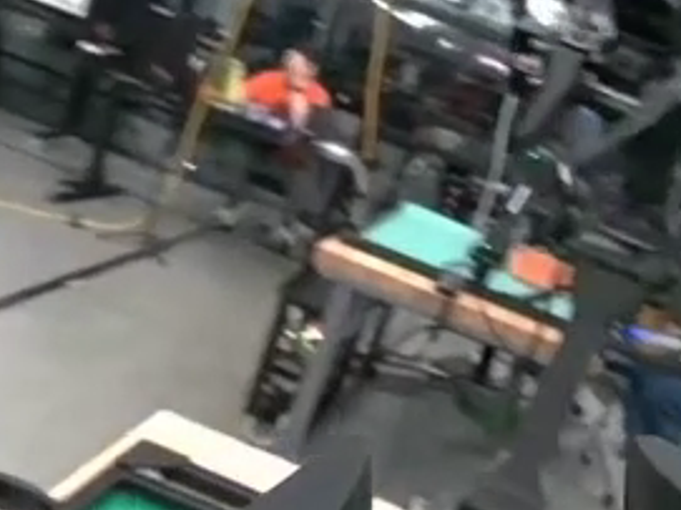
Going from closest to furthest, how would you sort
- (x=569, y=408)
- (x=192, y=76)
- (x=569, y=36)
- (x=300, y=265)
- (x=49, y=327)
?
(x=569, y=36) → (x=569, y=408) → (x=49, y=327) → (x=192, y=76) → (x=300, y=265)

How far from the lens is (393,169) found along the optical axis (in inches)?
191.39

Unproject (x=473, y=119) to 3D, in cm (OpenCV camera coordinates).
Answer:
(82.6, -82.2, 501.3)

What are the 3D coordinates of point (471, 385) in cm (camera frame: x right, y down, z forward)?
(52.6, 52.2, 318.9)

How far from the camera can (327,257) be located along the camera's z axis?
6.832ft

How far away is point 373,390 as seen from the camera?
3104mm

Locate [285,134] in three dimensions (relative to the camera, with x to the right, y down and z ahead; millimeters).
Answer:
(-277, -631, 4462)

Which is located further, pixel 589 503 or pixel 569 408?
pixel 589 503

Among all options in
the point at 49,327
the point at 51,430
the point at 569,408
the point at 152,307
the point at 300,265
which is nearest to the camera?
the point at 569,408

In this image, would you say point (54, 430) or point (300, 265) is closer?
point (54, 430)

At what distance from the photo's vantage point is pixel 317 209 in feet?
15.570

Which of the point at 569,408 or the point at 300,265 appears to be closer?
the point at 569,408

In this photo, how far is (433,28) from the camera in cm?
494.1

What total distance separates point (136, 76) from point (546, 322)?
9.633 ft

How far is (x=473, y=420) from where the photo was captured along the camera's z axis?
10.320 ft

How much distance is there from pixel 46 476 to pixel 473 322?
121.0 centimetres

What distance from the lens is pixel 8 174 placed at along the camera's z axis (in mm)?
4666

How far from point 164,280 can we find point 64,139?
2.132 metres

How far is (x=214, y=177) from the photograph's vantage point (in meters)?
5.200

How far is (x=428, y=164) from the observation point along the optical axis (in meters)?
4.800

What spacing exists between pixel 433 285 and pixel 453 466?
98.0 centimetres

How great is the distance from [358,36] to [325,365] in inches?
121.86

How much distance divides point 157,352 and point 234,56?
2076 mm
